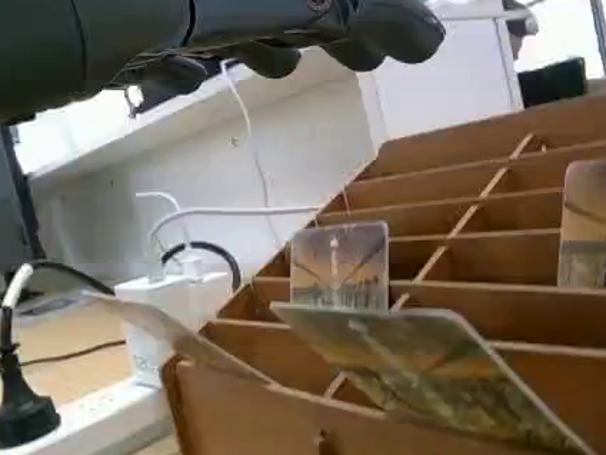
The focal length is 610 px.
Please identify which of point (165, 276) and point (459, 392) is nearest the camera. point (459, 392)
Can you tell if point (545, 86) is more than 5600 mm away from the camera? No.
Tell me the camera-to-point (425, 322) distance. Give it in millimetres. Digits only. 113
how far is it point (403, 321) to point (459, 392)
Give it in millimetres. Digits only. 27
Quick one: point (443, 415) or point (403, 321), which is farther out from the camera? point (443, 415)
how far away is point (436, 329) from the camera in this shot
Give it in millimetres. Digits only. 113
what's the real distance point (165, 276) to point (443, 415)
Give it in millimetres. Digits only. 273
